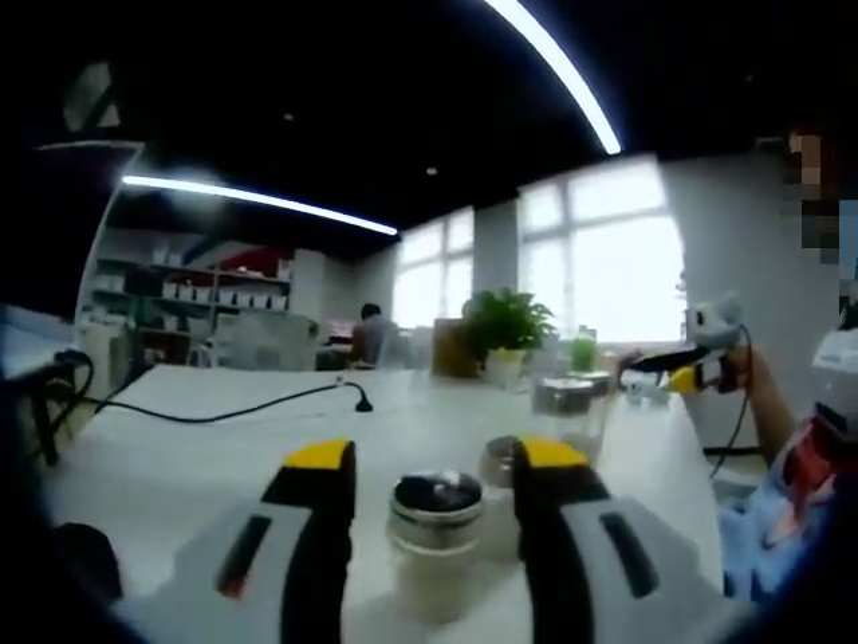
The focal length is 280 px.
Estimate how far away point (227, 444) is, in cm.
25.9
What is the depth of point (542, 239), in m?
2.727
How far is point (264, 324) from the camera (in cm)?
131.7
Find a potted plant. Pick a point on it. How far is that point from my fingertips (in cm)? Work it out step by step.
Where the fingertips would meet: pixel (431, 426), depth ≈ 12.4 cm
Potted plant: pixel (507, 325), depth ≈ 104.1 cm
Forward = object depth − fingertip depth = 104.1 − 12.4 = 91.7 cm
Right of the fingertips ≈ 26.9 cm
Down from the fingertips ≈ -2.4 cm
Distance = √(forward² + right² + down²) = √(91.7² + 26.9² + (-2.4)²) = 95.6 cm
